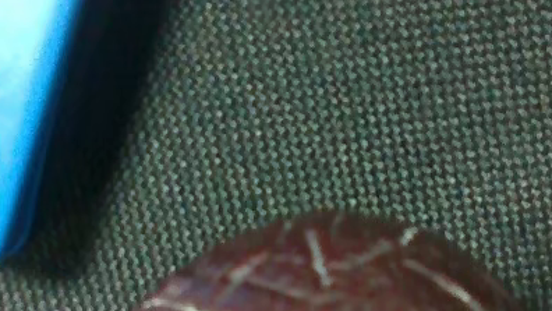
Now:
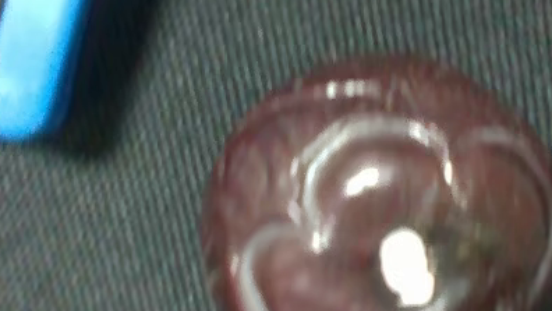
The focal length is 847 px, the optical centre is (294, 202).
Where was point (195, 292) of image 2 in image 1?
out of view
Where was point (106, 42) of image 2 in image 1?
[78, 146]
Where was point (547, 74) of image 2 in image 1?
out of view
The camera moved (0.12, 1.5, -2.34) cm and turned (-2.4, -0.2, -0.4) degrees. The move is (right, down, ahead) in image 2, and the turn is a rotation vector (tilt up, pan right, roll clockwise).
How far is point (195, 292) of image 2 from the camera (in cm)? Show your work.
Same point in image 1: out of view, so can't triangulate
Depth ≈ 17.0 cm
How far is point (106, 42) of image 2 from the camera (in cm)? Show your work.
Same point in image 1: (78, 146)
Lens distortion: small
Corrected for the turn = (78, 146) rotated by (2.4, 0.2, 0.4) degrees = (81, 109)
Parallax in y = 109 − 42 = 67 px
Pixels from centre = 109 − 202 = -93 px
Depth = (focal length × move down − pixels from centre × move ahead) / parallax = (847 × 1.5 − (-93) × (-2.34)) / 67 = (1270.5 − 217.62) / 67 = 1052.88 / 67 = 15.7 cm
